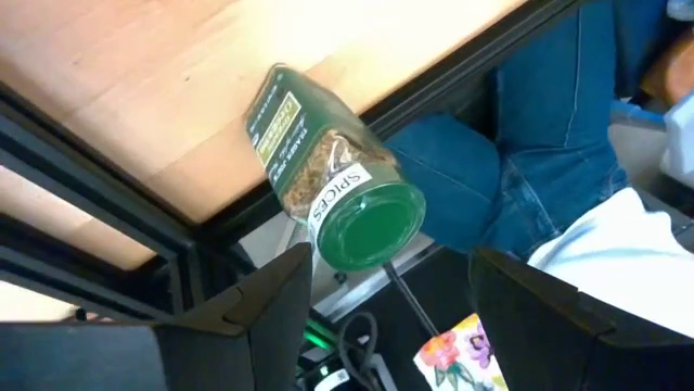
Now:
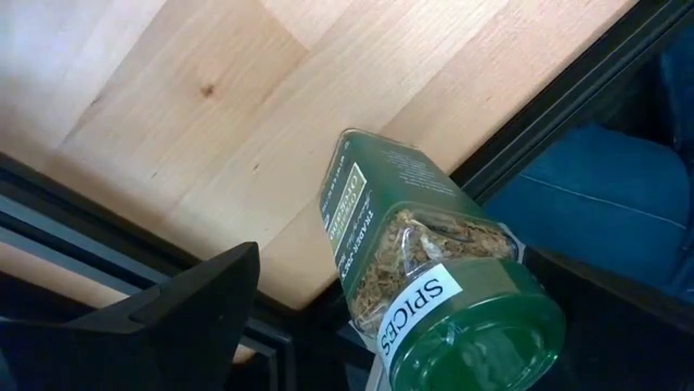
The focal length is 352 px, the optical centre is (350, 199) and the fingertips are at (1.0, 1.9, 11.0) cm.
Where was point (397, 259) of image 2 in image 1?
[325, 162]
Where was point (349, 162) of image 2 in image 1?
[282, 91]
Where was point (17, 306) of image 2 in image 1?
out of view
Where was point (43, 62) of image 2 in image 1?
out of view
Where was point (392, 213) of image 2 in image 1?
[323, 130]
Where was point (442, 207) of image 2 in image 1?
[357, 132]
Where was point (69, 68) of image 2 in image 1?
out of view
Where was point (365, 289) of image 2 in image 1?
[298, 185]
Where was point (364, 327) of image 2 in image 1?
[293, 213]
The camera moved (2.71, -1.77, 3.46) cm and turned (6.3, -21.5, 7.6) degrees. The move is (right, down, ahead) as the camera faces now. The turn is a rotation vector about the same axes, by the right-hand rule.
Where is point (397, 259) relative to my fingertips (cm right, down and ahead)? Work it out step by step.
Match in image 1: (325, 162)
Lens distortion: small
Without the rotation = (325, 162) rotated by (-6.3, 21.5, -7.6) degrees = (458, 195)
Parallax in y = 195 − 259 = -64 px
Pixels from centre = 195 − 199 = -4 px
Depth = (focal length × move down − pixels from centre × move ahead) / parallax = (352 × (-1.77) − (-4) × 3.46) / (-64) = (-623.04 − (-13.84)) / (-64) = -609.2 / (-64) = 9.5 cm
Right of the camera = (x − centre x) × depth / focal length = (397 − 350) × 9.5 / 352 = 1.3 cm
Down from the camera = (y − centre y) × depth / focal length = (259 − 199) × 9.5 / 352 = 1.6 cm
Offset = (right, down, depth) − fingertips = (1.3, 1.6, 9.5) − (1.0, 1.9, 11.0) = (0.3, -0.3, -1.5) cm
Is that point where the fingertips would close? yes
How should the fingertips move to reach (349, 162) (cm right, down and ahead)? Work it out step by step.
Match in image 1: (282, 91)
Lens distortion: small
Without the rotation = (282, 91) rotated by (-6.3, 21.5, -7.6) degrees = (405, 134)
Parallax in x = 405 − 349 = 56 px
Pixels from centre = 405 − 350 = 55 px
Depth = (focal length × move right − pixels from centre × move ahead) / parallax = (352 × 2.71 − 55 × 3.46) / 56 = (953.92 − 190.3) / 56 = 763.62 / 56 = 13.6 cm
Right of the camera = (x − centre x) × depth / focal length = (349 − 350) × 13.6 / 352 = 0.0 cm
Down from the camera = (y − centre y) × depth / focal length = (162 − 199) × 13.6 / 352 = -1.4 cm
Offset = (right, down, depth) − fingertips = (0.0, -1.4, 13.6) − (1.0, 1.9, 11.0) = (-1.0, -3.3, 2.6) cm
Is that point where the fingertips would close? no
